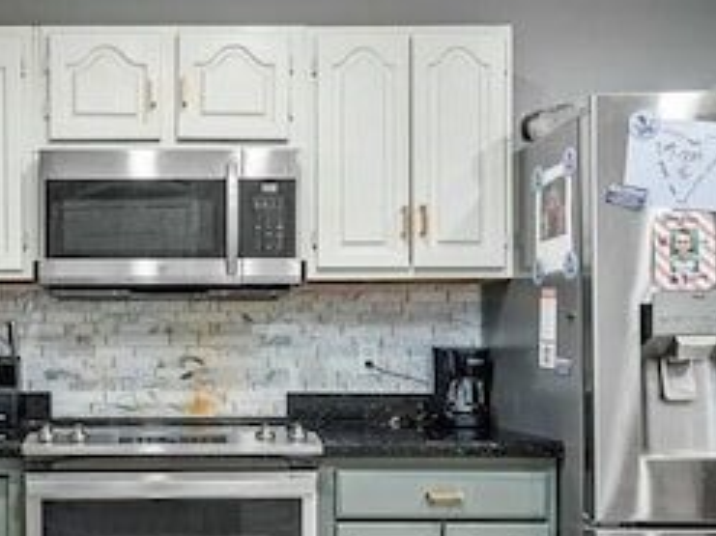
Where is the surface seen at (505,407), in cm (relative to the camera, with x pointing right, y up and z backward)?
(45, -43, -377)

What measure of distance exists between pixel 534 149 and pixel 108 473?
150cm

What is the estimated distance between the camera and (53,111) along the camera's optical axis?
3.59m

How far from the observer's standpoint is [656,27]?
420 centimetres

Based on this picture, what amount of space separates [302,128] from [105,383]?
3.40 feet

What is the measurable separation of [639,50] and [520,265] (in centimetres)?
96

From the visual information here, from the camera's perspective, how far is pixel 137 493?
123 inches

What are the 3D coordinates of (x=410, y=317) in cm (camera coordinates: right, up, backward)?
(17, -16, -403)

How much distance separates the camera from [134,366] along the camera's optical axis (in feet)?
12.8

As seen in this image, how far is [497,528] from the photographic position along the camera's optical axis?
129 inches

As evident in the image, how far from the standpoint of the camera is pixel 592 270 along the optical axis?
3.07m

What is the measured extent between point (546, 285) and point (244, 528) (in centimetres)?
104

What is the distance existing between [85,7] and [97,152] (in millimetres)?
657

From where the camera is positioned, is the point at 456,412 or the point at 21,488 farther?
the point at 456,412

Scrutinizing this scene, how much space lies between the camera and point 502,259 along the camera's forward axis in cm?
371

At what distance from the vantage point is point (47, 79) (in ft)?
11.8

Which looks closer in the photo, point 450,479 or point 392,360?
point 450,479

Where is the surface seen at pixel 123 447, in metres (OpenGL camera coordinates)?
(-0.61, -0.47, -3.12)

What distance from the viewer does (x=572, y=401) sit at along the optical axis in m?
3.17

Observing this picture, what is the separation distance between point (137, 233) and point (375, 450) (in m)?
0.93
